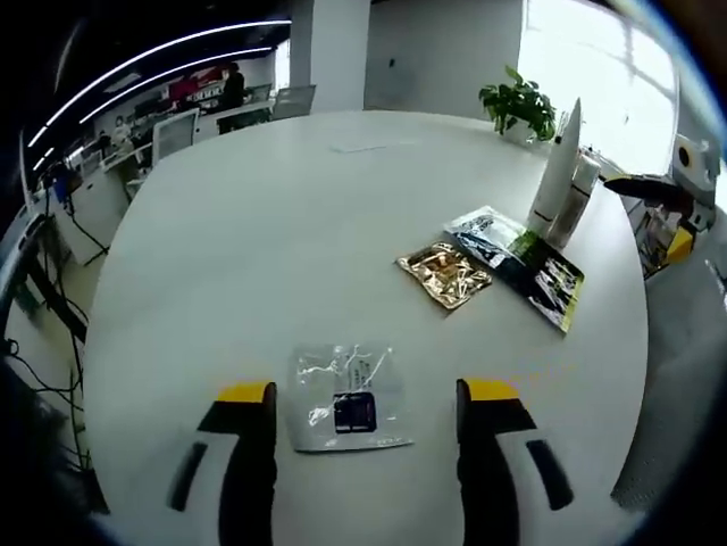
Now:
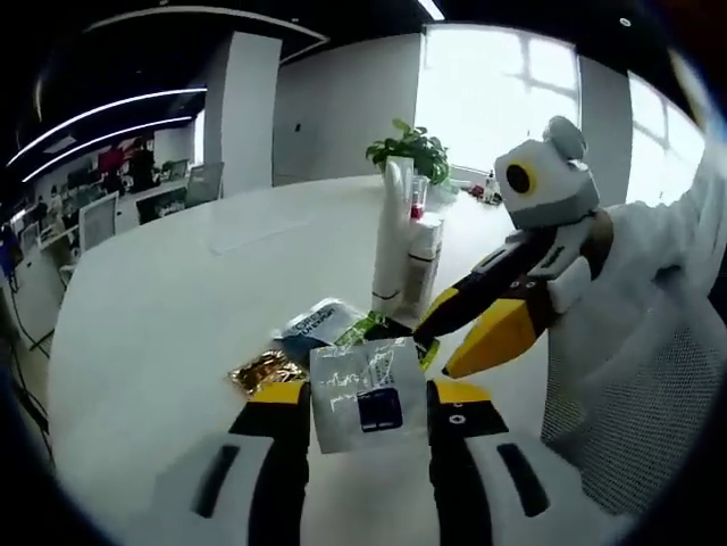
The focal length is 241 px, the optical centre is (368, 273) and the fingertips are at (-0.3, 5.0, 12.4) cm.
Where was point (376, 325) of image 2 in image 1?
[536, 243]
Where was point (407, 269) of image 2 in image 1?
[570, 198]
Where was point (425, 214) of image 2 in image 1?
[582, 155]
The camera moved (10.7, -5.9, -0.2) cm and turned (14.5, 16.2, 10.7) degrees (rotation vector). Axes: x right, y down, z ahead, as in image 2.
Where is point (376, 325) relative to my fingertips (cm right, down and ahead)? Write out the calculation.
Match in image 1: (536, 243)
Lens distortion: too large to triangulate
Depth by eye ~ 27.4 cm
Right of the camera ~ 0.9 cm
Down from the camera ~ 6.1 cm
From the fingertips = (right, down, depth) - fingertips = (0.9, 6.1, 27.4) - (-0.3, 5.0, 12.4) = (1.2, 1.1, 15.0) cm
Is that point where the fingertips would close? no
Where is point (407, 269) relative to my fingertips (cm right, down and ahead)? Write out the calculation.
Match in image 1: (570, 198)
Lens distortion: too large to triangulate
Depth by eye ~ 27.1 cm
Right of the camera = (x - centre x) * depth / focal length = (407 - 368) * 27.1 / 241 = 4.4 cm
Down from the camera = (y - centre y) * depth / focal length = (269 - 273) * 27.1 / 241 = -0.4 cm
From the fingertips = (right, down, depth) - fingertips = (4.4, -0.4, 27.1) - (-0.3, 5.0, 12.4) = (4.7, -5.4, 14.7) cm
Is that point where the fingertips would close? no
